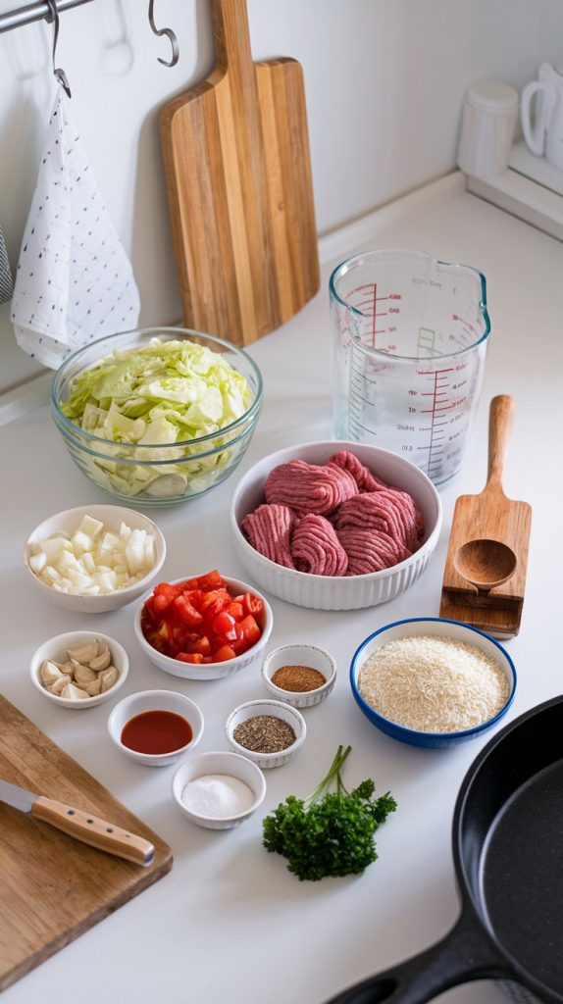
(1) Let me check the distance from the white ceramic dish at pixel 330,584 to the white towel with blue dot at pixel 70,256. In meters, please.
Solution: 0.416 meters.
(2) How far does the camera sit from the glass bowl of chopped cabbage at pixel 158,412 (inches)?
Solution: 64.7 inches.
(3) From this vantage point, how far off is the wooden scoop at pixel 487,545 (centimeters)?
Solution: 159.6 centimeters.
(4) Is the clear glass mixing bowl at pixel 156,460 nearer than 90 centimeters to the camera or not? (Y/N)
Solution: N.
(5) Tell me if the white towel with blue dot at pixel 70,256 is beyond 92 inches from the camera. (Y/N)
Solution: N.
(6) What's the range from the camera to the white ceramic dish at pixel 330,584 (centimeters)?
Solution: 156.0 centimeters.
